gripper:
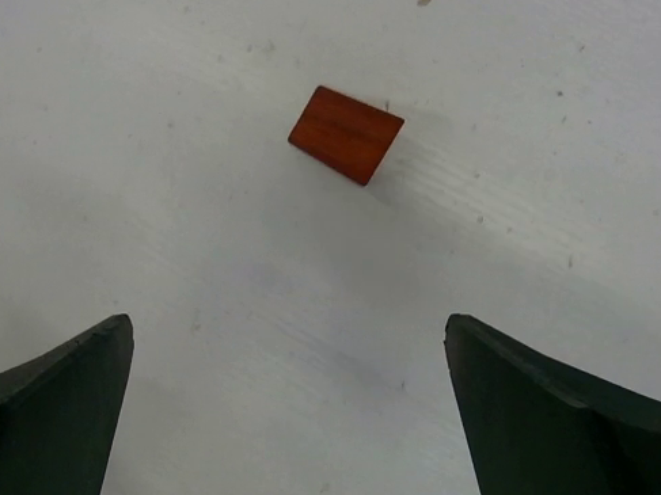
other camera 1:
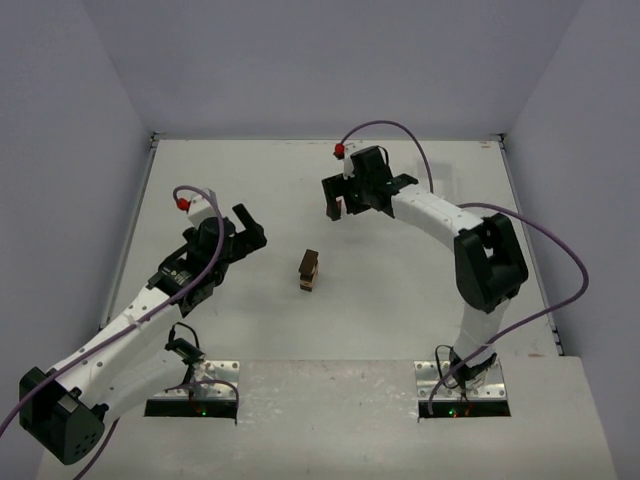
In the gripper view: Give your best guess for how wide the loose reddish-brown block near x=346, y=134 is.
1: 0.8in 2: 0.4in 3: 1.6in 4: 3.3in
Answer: 3
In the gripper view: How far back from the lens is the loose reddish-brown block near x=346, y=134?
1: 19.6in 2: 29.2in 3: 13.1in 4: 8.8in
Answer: 4
